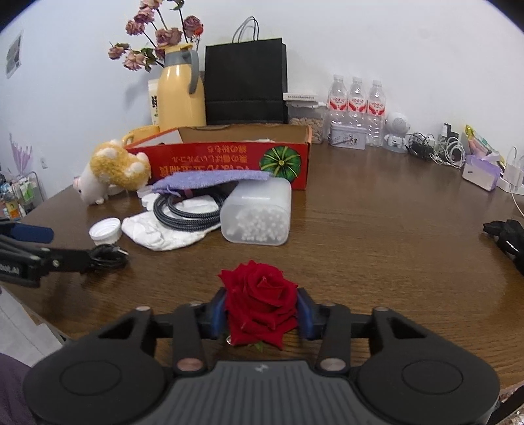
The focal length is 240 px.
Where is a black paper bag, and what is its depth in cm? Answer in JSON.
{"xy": [246, 76], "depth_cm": 61.0}
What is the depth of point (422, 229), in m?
0.260
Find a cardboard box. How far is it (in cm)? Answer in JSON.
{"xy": [275, 148], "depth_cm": 32.0}
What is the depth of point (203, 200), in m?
0.284
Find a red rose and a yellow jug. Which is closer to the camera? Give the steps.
Red rose: pixel (261, 300), depth ≈ 12.6 cm
Yellow jug: pixel (180, 87), depth ≈ 53.3 cm
Comparison: 12.6 < 53.3
Closer: red rose
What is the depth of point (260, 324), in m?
0.127
